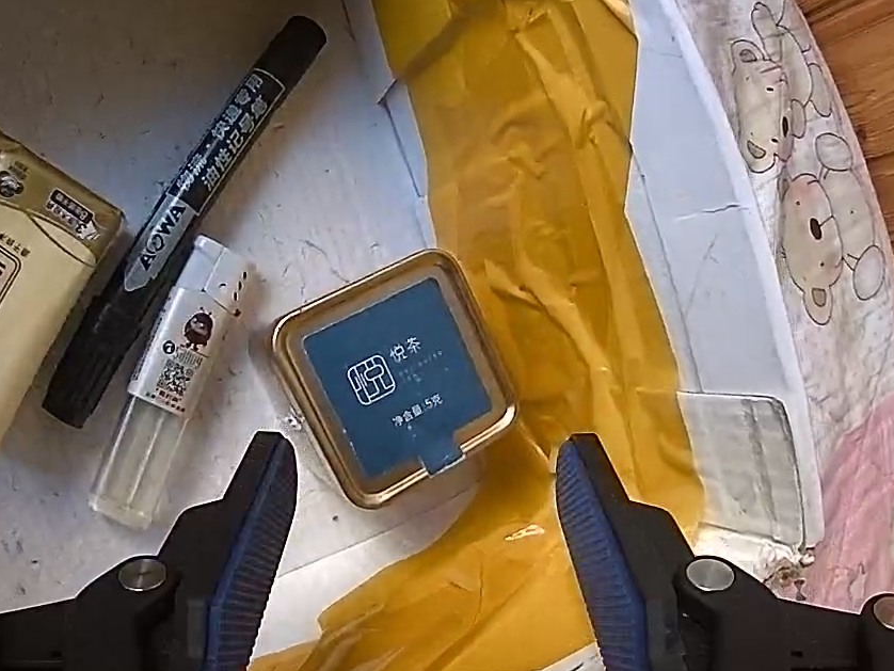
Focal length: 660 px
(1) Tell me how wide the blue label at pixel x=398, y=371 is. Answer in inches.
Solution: 1.3 in
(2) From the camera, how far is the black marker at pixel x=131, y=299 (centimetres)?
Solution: 15.8 cm
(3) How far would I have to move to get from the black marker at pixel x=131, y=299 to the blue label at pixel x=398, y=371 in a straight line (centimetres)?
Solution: 7.3 cm
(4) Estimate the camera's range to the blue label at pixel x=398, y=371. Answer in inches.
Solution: 5.7 in
